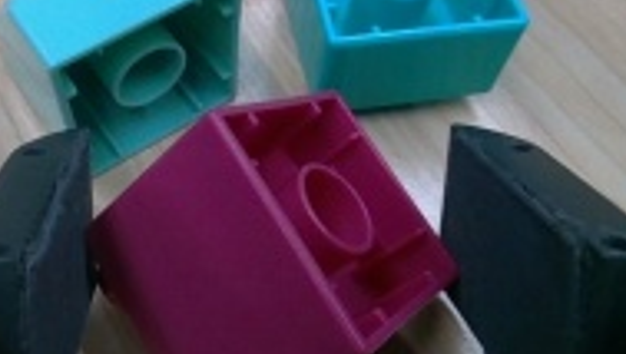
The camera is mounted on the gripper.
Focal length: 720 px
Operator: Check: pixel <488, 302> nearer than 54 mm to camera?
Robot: no
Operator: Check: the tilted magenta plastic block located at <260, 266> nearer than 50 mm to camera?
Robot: no
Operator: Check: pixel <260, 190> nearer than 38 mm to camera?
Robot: no
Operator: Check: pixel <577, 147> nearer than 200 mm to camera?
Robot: yes
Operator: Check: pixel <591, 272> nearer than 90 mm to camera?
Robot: yes
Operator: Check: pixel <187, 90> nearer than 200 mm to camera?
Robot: yes
